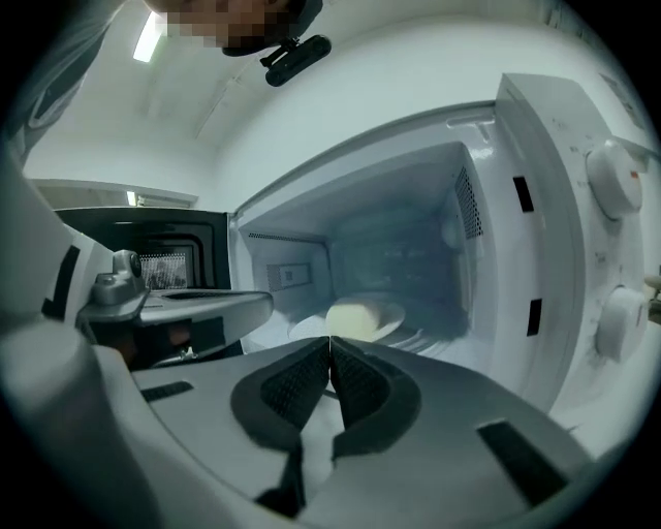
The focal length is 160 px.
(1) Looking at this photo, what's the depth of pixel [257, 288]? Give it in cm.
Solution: 24.8
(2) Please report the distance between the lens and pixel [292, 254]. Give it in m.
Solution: 0.335
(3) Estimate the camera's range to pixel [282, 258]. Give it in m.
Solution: 0.314
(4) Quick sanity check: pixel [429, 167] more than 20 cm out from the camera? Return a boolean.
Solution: False
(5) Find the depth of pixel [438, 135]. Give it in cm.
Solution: 7.8
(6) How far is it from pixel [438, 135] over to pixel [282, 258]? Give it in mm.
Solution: 305
